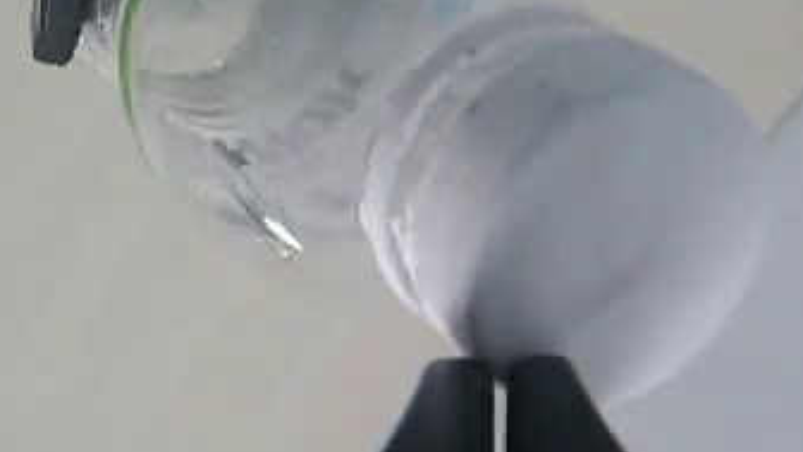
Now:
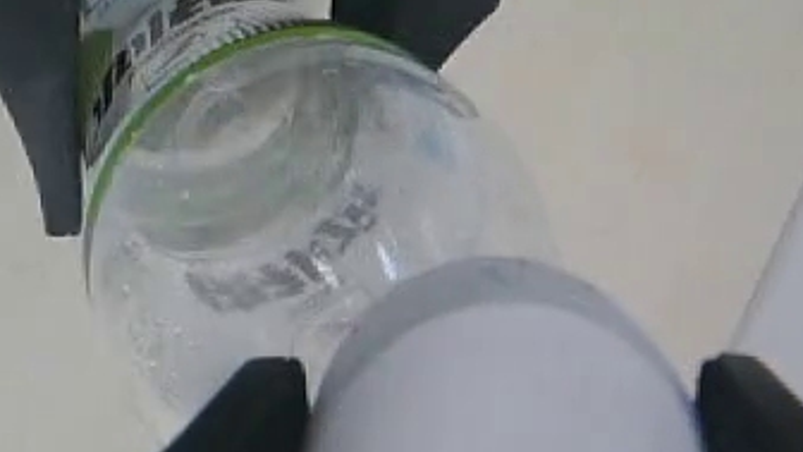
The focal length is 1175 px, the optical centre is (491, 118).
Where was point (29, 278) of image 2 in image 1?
out of view
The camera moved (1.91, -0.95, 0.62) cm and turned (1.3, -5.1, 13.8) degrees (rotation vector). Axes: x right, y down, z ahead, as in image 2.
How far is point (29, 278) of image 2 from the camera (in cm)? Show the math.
Match in image 1: out of view, so can't triangulate
Depth by eye ≈ 31.9 cm
